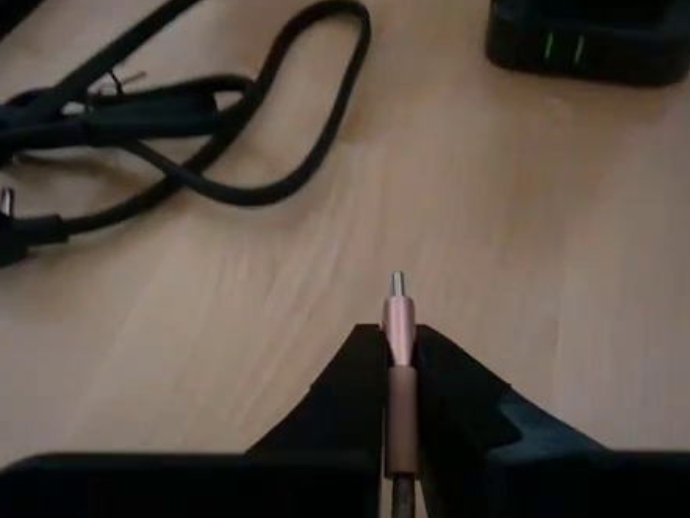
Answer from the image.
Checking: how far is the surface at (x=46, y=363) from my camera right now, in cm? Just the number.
16.1
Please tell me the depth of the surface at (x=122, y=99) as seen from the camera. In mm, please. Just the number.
200
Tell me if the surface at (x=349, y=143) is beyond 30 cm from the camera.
no
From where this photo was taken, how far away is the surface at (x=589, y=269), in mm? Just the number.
158
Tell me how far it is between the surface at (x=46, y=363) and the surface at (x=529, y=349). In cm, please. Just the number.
15.0
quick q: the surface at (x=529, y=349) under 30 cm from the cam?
yes
